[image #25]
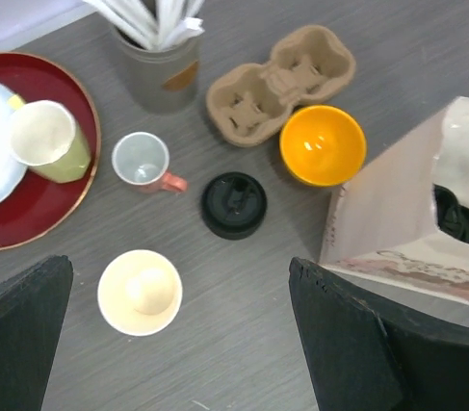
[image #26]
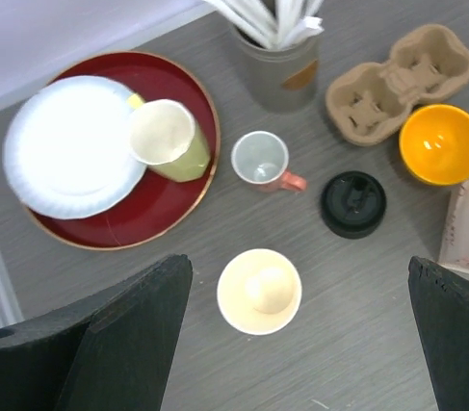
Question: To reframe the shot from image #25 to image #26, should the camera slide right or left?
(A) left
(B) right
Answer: A

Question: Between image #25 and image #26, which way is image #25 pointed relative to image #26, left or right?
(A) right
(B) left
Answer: A

